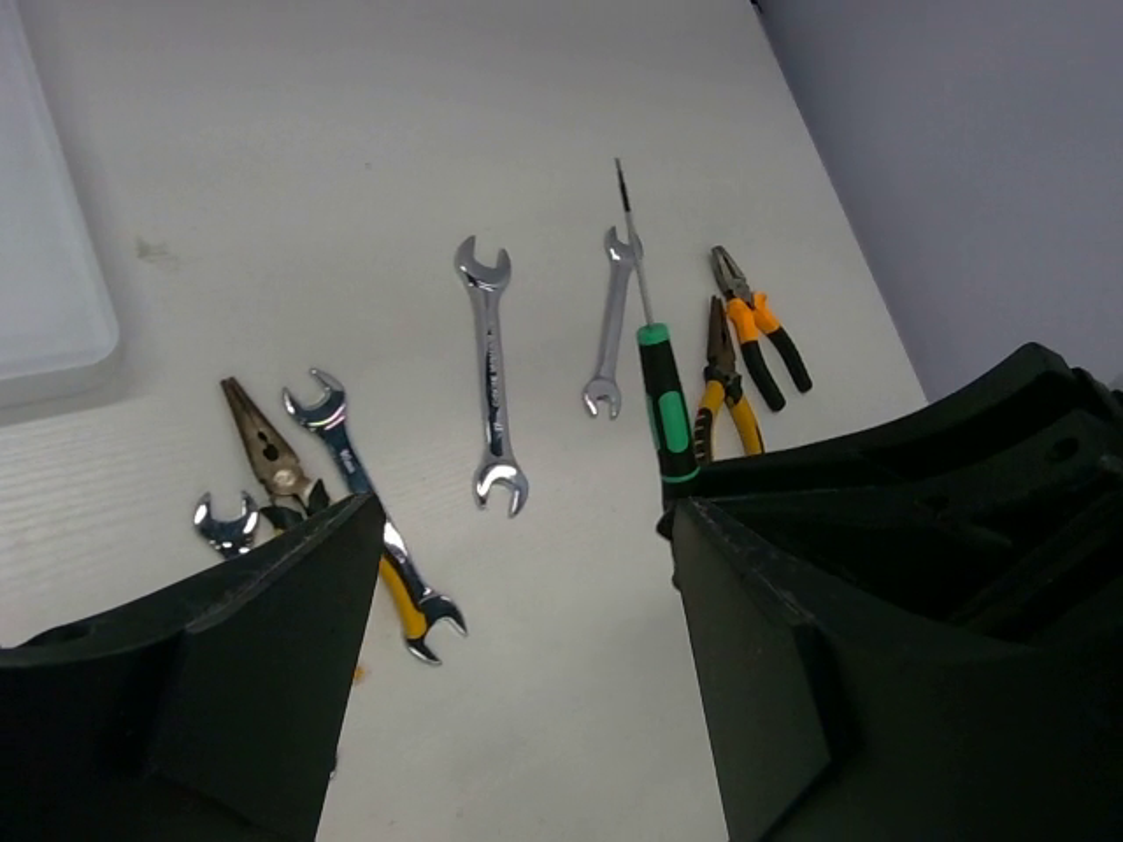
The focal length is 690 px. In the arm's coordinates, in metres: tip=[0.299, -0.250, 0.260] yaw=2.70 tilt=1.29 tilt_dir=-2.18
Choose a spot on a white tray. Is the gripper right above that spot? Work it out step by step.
White tray: at (60, 337)
Where the gripper would land: (303, 611)
Error right in the picture ≈ -0.127 m
Error up in the picture ≈ 0.117 m
Picture right, in the arm's axes = (cos(yaw), sin(yaw)) = (cos(2.70), sin(2.70)) = (-0.904, 0.427)
Picture up, in the arm's axes = (-sin(yaw), cos(yaw)) = (-0.427, -0.904)
Move = error right * picture right + error up * picture up = -0.127 * (-0.904, 0.427) + 0.117 * (-0.427, -0.904) = (0.065, -0.160) m
Goal = tip + move = (0.299, -0.250) + (0.065, -0.160) = (0.364, -0.410) m
Distance to move = sqrt(0.065^2 + (-0.160)^2) = 0.173 m
Lined up (within 0.02 m)? 0.173 >= 0.02, so no
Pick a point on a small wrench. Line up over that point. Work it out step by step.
Small wrench: at (232, 535)
Where the gripper would land: (303, 611)
Error right in the picture ≈ -0.038 m
Error up in the picture ≈ 0.034 m
Picture right, in the arm's axes = (cos(yaw), sin(yaw)) = (cos(2.70), sin(2.70)) = (-0.904, 0.427)
Picture up, in the arm's axes = (-sin(yaw), cos(yaw)) = (-0.427, -0.904)
Move = error right * picture right + error up * picture up = -0.038 * (-0.904, 0.427) + 0.034 * (-0.427, -0.904) = (0.020, -0.047) m
Goal = tip + move = (0.299, -0.250) + (0.020, -0.047) = (0.319, -0.297) m
Distance to move = sqrt(0.020^2 + (-0.047)^2) = 0.051 m
Lined up to begin with (within 0.02 m)? 0.051 >= 0.02, so no
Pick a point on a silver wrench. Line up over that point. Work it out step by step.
Silver wrench: at (602, 386)
Where the gripper would land: (303, 611)
Error right in the picture ≈ 0.175 m
Error up in the picture ≈ 0.159 m
Picture right, in the arm's axes = (cos(yaw), sin(yaw)) = (cos(2.70), sin(2.70)) = (-0.904, 0.427)
Picture up, in the arm's axes = (-sin(yaw), cos(yaw)) = (-0.427, -0.904)
Move = error right * picture right + error up * picture up = 0.175 * (-0.904, 0.427) + 0.159 * (-0.427, -0.904) = (-0.226, -0.069) m
Goal = tip + move = (0.299, -0.250) + (-0.226, -0.069) = (0.073, -0.319) m
Distance to move = sqrt((-0.226)^2 + (-0.069)^2) = 0.236 m
Lined up to begin with (within 0.02 m)? 0.236 >= 0.02, so no
